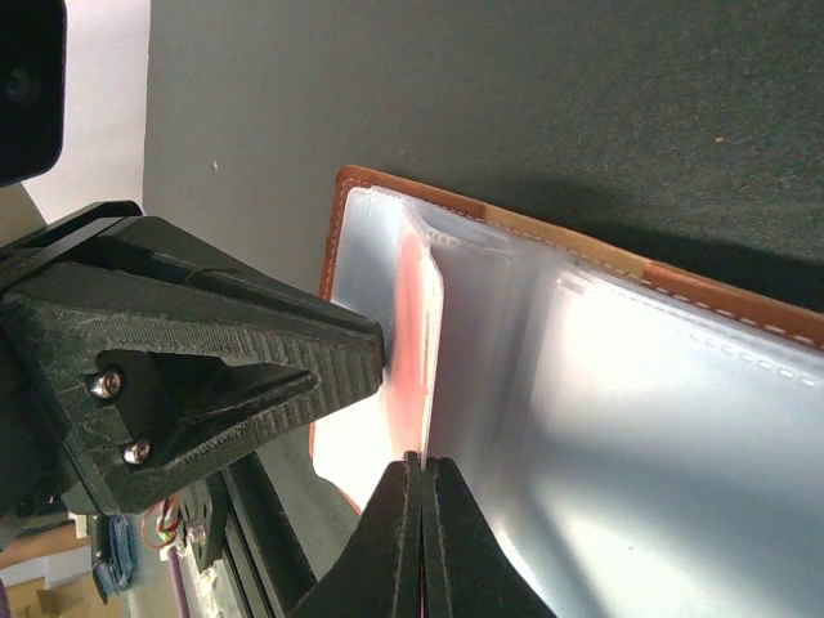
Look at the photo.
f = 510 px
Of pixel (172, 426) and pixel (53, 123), pixel (53, 123) is higher.
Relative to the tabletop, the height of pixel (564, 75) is 0.00 meters.
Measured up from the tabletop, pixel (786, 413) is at 0.00 meters.
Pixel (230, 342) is 0.04 meters above the tabletop.
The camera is 0.08 meters above the tabletop.
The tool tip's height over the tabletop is 0.02 meters.
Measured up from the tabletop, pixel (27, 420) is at 0.08 meters.
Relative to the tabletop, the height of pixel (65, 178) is 0.06 meters.
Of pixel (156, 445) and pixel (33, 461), pixel (156, 445) is lower.
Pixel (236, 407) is 0.04 meters above the tabletop.
